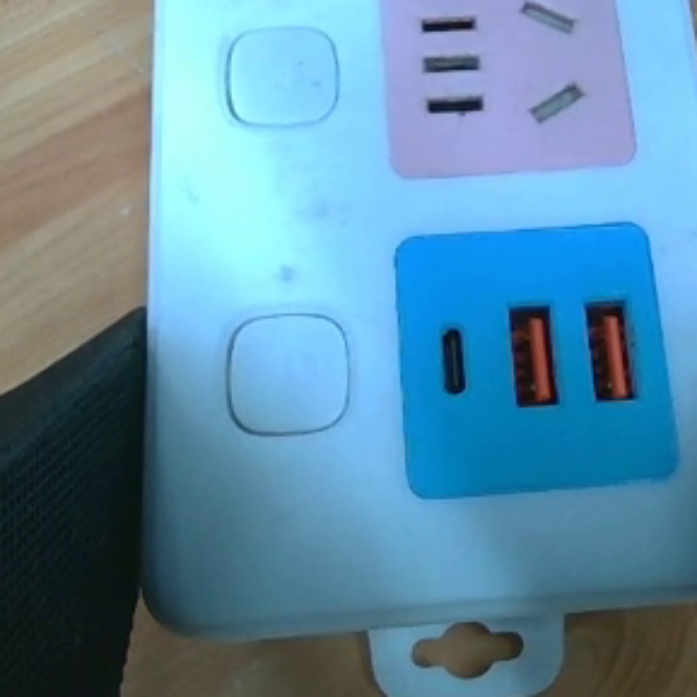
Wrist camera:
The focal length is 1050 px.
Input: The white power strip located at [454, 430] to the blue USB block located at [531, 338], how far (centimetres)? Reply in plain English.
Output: As the crow flies, the white power strip located at [454, 430] to the blue USB block located at [531, 338] is 1.5 centimetres.
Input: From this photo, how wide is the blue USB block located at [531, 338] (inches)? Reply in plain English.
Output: The estimated width of the blue USB block located at [531, 338] is 1.3 inches.
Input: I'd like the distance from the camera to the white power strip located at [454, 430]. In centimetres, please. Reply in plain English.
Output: The camera sees the white power strip located at [454, 430] at a depth of 12.8 centimetres.
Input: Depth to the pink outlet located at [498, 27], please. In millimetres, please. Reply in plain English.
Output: The pink outlet located at [498, 27] lies at roughly 147 millimetres from the camera.
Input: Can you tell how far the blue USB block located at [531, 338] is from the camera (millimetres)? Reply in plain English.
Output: The z-distance from the camera to the blue USB block located at [531, 338] is 132 millimetres.
